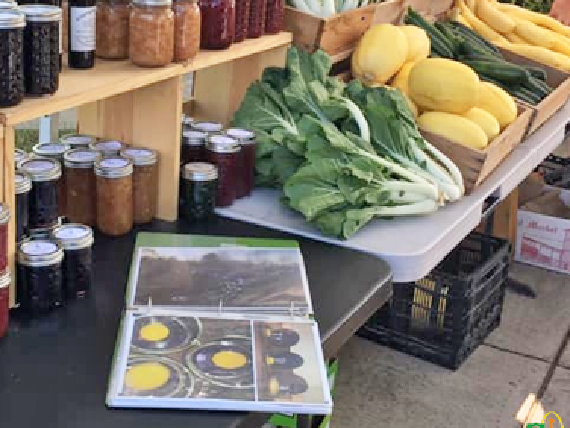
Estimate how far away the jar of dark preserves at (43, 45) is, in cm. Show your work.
Edges: (38, 3), (45, 96)
Physical span ≈ 20.9 cm
Span in pixels = √((45 - 38)² + (96 - 3)²) = 93 px
Focal length ≈ 890 px
Distance = focal length × physical span / span in pixels = 890 × 20.9 / 93 = 200.0 cm
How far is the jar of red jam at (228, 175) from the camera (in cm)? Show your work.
Edges: (223, 134), (223, 207)
Physical span ≈ 22.8 cm
Span in pixels = 207 - 134 = 73 px
Distance = focal length × physical span / span in pixels = 890 × 22.8 / 73 = 278.0 cm
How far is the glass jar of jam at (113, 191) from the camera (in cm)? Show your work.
Edges: (113, 157), (113, 236)
Physical span ≈ 22.4 cm
Span in pixels = 236 - 157 = 79 px
Distance = focal length × physical span / span in pixels = 890 × 22.4 / 79 = 252.4 cm
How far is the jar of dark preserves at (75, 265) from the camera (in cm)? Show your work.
Edges: (66, 222), (82, 297)
Physical span ≈ 18.8 cm
Span in pixels = √((82 - 66)² + (297 - 222)²) = 77 px
Distance = focal length × physical span / span in pixels = 890 × 18.8 / 77 = 217.3 cm
